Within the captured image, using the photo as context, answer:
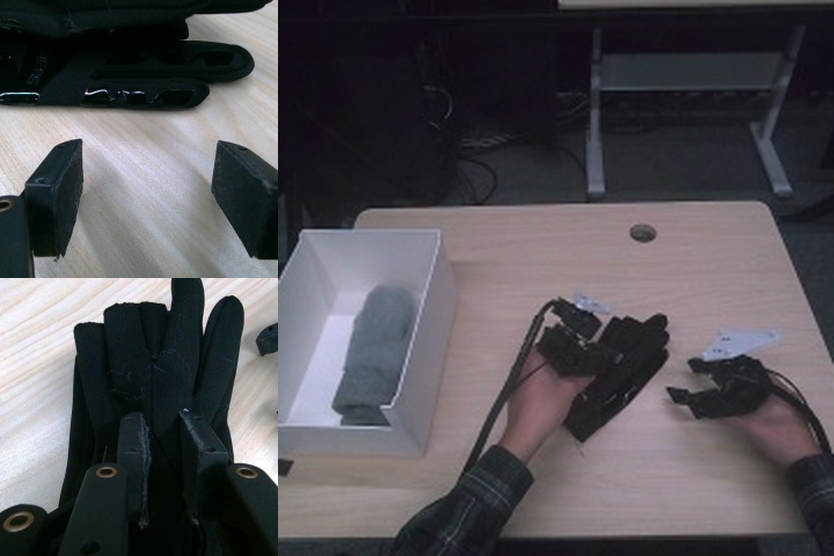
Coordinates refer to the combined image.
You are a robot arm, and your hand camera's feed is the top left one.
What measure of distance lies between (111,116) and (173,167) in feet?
0.133

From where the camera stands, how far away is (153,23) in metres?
0.111

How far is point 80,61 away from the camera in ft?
0.453

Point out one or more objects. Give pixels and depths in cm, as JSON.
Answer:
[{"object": "glove", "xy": [68, 64], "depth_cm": 13.7}]

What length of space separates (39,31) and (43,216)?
9.1cm

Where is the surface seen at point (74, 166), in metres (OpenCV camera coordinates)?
(-0.020, 0.009, 0.079)

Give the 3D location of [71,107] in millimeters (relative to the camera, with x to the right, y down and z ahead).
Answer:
(-36, -17, 131)

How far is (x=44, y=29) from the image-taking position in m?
0.113

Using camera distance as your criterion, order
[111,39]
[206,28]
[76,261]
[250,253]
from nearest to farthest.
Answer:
1. [250,253]
2. [76,261]
3. [111,39]
4. [206,28]

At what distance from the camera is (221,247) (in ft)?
0.334

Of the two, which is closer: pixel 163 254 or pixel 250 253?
pixel 250 253

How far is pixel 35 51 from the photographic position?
140 millimetres

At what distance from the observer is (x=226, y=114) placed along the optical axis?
0.134m

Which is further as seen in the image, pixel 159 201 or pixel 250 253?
pixel 159 201

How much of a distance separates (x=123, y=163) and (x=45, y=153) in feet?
0.122

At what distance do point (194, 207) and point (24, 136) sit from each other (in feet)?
0.284

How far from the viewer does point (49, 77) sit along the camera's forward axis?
13.2 centimetres

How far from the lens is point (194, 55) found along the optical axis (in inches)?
5.69
